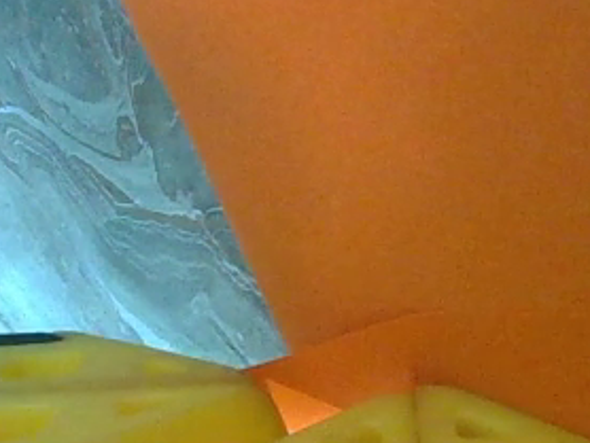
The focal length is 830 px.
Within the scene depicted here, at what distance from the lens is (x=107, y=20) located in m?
0.12

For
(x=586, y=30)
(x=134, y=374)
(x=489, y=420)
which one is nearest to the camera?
(x=586, y=30)

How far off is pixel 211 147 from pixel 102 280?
0.07m

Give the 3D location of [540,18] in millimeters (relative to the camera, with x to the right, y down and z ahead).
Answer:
(18, -15, 59)

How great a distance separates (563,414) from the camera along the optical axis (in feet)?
0.26

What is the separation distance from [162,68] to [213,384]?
43mm

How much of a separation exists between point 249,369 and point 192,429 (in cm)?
2.9

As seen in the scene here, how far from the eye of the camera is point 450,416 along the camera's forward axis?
0.08 m

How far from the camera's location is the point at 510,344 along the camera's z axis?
79mm

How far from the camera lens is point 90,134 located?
14.6 centimetres

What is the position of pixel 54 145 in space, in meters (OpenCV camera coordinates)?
(-0.045, -0.015, 0.163)

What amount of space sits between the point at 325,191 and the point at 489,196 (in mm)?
26

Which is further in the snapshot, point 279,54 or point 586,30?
point 279,54

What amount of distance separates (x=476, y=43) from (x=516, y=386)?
35 millimetres

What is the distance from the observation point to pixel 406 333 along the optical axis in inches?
3.66

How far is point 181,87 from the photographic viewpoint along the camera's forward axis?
112mm

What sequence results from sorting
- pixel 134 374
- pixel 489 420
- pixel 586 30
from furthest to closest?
pixel 134 374
pixel 489 420
pixel 586 30

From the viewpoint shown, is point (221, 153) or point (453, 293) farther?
point (221, 153)

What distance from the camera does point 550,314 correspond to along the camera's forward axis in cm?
7.3

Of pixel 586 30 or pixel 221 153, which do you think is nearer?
pixel 586 30

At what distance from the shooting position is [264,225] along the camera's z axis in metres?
0.11

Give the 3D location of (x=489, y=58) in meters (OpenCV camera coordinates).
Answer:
(0.016, -0.013, 0.065)

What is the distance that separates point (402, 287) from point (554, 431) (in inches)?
0.85
